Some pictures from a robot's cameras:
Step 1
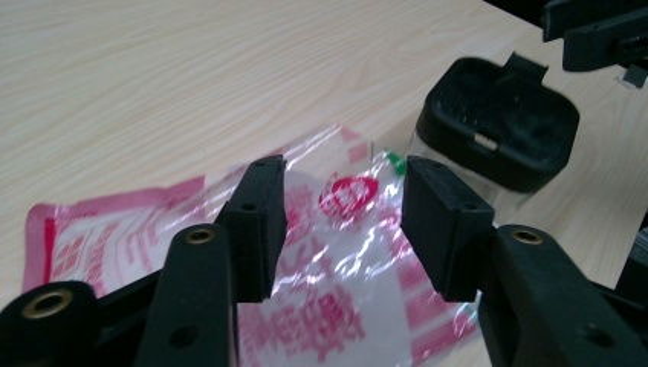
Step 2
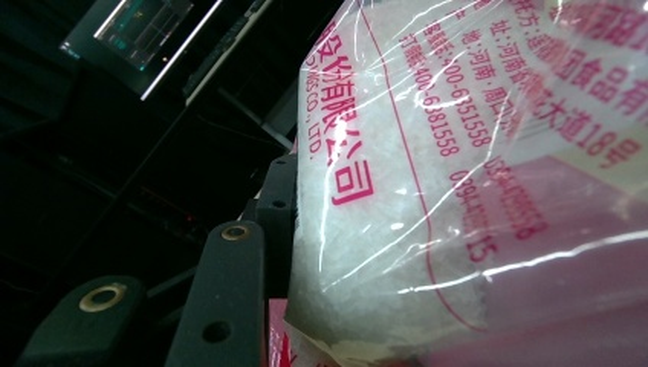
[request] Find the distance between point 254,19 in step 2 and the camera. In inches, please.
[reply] About 43.8 in.
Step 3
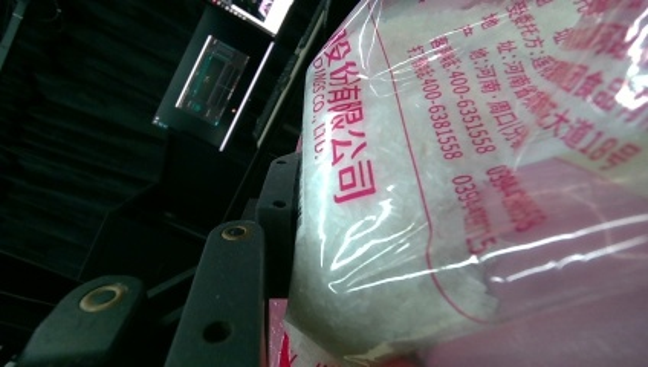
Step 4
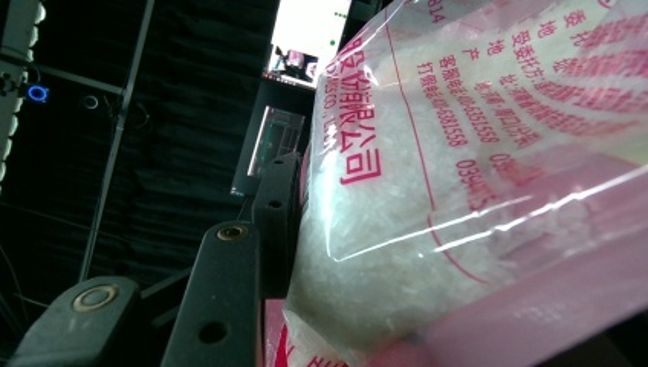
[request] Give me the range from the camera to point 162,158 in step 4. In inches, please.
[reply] About 74.4 in.
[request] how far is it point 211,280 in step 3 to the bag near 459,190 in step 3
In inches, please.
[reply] About 2.2 in.
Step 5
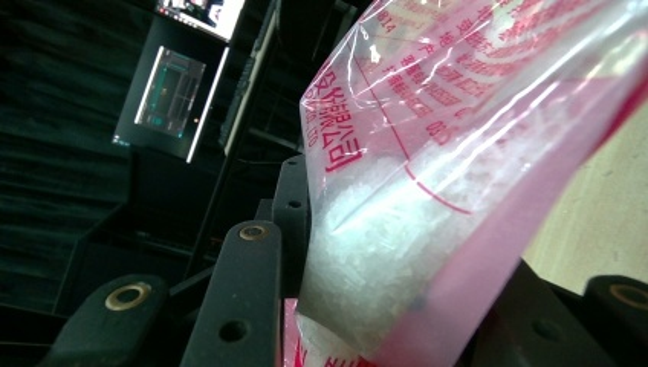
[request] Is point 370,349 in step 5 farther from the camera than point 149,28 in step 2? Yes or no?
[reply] No.
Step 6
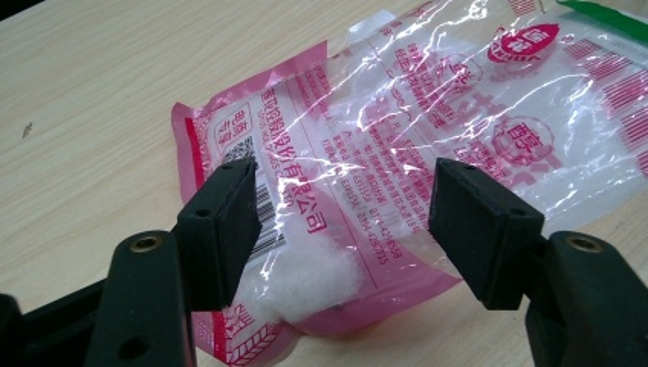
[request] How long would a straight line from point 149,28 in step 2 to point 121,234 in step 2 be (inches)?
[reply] About 32.2 in.
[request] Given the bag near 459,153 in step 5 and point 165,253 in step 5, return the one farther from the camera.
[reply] Point 165,253 in step 5.
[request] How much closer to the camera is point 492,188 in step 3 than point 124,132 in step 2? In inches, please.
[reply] 55.9 in.
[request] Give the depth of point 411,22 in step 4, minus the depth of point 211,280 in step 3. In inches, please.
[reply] 4.1 in.
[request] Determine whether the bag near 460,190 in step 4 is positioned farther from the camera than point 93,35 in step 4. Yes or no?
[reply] No.
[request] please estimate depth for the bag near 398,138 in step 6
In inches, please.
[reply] About 5.6 in.
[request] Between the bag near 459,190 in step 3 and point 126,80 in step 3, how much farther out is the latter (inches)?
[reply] About 62.2 in.
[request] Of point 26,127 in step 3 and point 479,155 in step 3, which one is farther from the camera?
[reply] Point 26,127 in step 3.
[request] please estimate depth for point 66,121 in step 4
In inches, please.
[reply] About 72.4 in.
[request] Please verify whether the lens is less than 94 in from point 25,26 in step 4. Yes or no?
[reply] Yes.
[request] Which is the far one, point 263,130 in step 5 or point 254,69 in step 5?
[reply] Point 263,130 in step 5.
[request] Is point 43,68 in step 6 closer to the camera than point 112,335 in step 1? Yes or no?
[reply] No.
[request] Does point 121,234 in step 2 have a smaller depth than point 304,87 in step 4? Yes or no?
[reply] Yes.
